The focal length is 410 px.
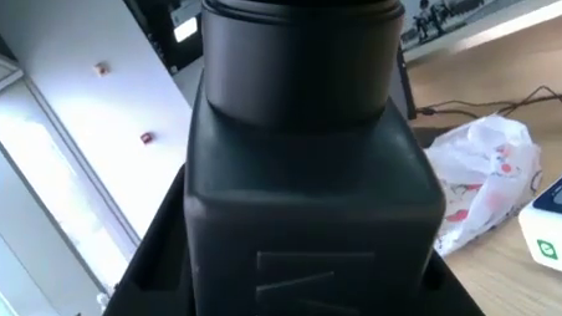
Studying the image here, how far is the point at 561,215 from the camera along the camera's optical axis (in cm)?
35.5

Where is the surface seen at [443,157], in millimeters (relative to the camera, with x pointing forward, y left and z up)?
(678, -259, -1)

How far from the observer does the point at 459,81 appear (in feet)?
3.433

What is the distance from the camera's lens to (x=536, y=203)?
1.271ft

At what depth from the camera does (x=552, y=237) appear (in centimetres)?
36.3

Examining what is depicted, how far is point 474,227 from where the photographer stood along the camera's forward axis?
0.485 meters

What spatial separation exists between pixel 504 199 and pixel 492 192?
16 mm

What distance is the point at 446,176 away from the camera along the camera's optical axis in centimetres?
65.7

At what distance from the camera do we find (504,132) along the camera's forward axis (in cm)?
62.9

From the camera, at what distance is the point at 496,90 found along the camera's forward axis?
0.929m

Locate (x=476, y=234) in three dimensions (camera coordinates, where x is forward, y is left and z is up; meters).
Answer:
(0.485, -0.226, -0.090)

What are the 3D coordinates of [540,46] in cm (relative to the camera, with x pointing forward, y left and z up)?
(77.3, -45.9, 19.7)

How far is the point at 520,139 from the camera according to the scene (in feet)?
1.986
